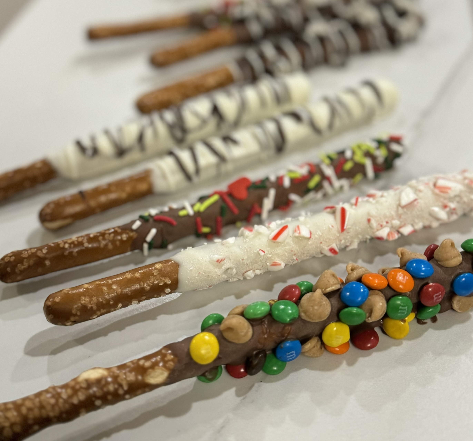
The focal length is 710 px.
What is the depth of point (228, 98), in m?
0.295
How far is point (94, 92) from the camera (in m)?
0.327
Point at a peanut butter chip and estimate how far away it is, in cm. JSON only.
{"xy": [314, 306], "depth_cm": 20.8}
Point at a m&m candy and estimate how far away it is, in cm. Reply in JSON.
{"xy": [335, 334], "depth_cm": 21.4}
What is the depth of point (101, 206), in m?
0.257
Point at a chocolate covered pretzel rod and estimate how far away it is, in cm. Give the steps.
Location: (232, 150)
Opposite edges: (42, 221), (397, 93)
Span in the image = sqrt((397 - 42)^2 + (221 - 93)^2) = 377 px
Physical span ≈ 14.9 cm
Depth = focal length * physical span / span in the image = 710 * 14.9 / 377 = 28.1 cm
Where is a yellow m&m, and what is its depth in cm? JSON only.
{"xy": [204, 348], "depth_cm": 20.2}
